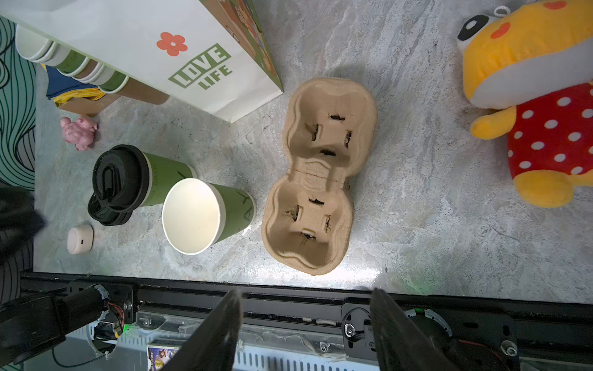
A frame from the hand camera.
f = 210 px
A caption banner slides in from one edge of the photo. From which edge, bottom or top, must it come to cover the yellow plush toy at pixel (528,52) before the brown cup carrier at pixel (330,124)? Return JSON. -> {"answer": "top"}
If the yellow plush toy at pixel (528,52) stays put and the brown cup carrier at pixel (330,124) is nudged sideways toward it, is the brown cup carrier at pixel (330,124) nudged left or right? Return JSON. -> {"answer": "right"}
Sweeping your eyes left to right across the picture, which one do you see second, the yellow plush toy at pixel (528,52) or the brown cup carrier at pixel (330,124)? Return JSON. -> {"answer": "the yellow plush toy"}
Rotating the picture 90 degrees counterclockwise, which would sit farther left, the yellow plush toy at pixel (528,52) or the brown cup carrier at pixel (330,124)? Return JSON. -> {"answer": "the yellow plush toy"}
